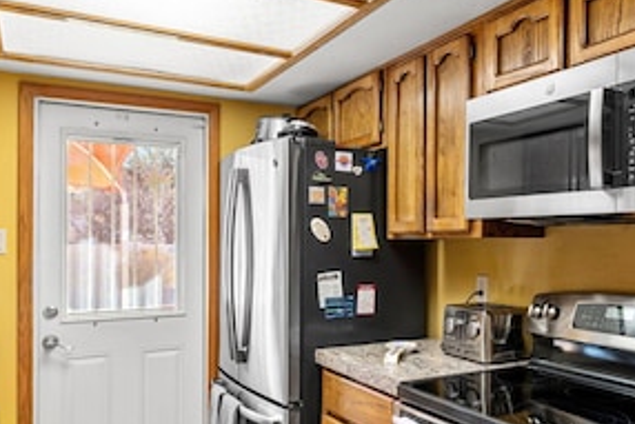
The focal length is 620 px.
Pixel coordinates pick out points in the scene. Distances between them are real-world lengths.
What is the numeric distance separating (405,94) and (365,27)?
39 centimetres

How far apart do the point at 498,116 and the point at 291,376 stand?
1221mm

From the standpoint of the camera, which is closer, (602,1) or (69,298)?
(602,1)

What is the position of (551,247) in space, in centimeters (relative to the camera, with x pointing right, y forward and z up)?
(84, 216, -13)

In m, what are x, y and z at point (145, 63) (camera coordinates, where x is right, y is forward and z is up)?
(-0.70, 2.77, 0.60)

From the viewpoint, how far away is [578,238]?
2064 millimetres

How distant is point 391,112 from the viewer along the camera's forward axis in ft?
8.55

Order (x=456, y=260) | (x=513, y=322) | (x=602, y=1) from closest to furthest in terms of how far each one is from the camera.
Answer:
(x=602, y=1), (x=513, y=322), (x=456, y=260)

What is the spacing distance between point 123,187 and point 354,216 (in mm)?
1255

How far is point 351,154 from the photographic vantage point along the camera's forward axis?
255cm

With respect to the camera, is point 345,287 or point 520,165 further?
point 345,287

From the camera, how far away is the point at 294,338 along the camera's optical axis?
2.37 m

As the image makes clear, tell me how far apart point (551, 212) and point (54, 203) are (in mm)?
2299

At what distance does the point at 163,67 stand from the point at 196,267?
3.26 feet

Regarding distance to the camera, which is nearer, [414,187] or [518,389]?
[518,389]

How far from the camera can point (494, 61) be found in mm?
2034

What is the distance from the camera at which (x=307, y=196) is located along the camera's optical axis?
2.43 m

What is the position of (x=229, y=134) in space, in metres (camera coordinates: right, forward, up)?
(-0.43, 3.33, 0.38)

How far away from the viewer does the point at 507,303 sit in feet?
7.66

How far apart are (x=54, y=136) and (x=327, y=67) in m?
1.33

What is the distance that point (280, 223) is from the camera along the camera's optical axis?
7.94 feet

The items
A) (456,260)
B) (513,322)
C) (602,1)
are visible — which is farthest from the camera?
(456,260)

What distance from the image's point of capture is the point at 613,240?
1928 millimetres
